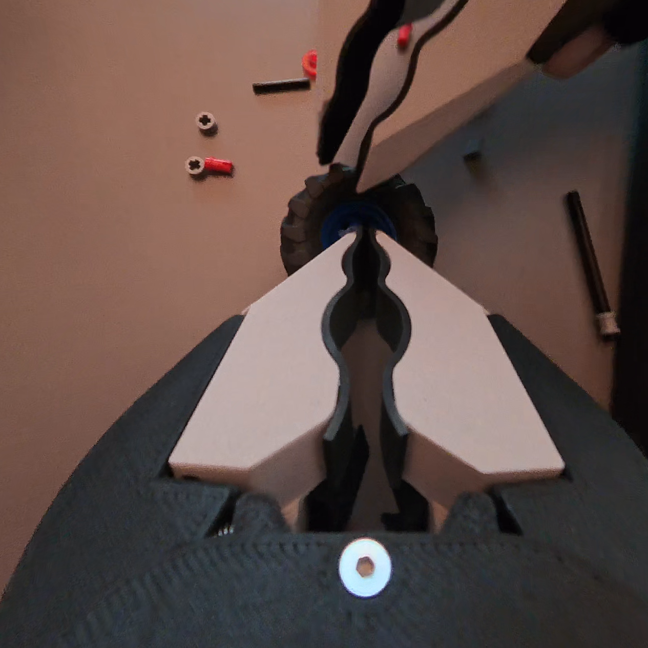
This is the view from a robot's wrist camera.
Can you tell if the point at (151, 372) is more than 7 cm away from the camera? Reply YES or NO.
YES
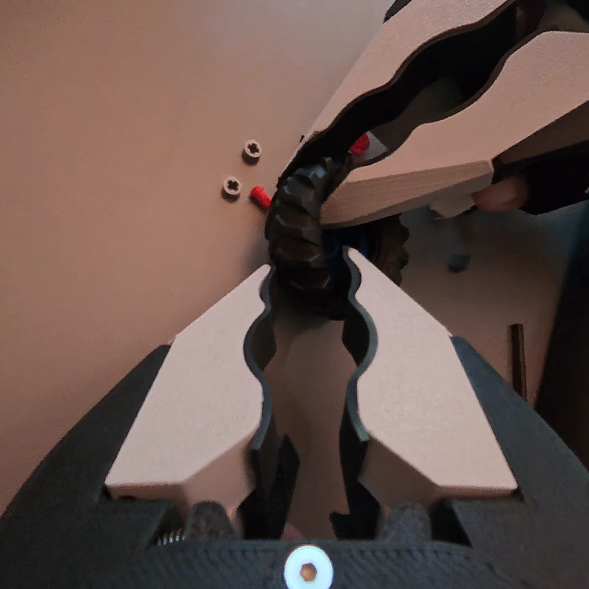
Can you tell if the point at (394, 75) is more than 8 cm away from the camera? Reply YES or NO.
YES
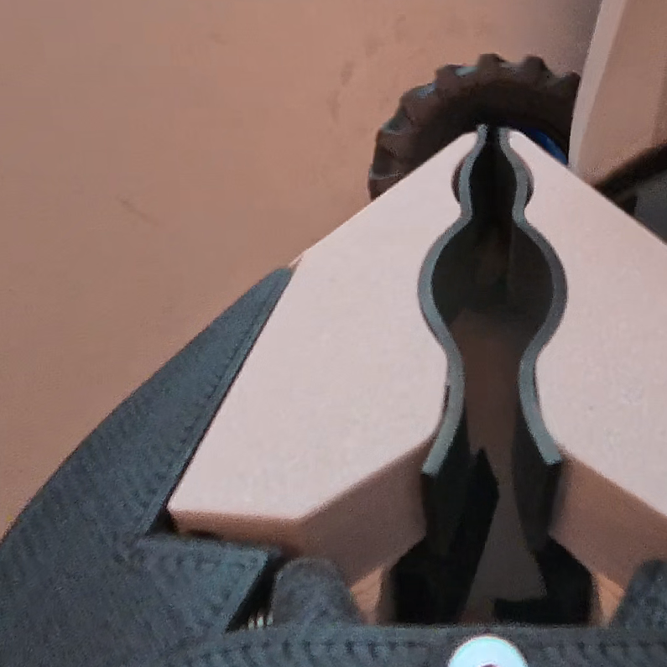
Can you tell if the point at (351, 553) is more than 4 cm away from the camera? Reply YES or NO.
YES
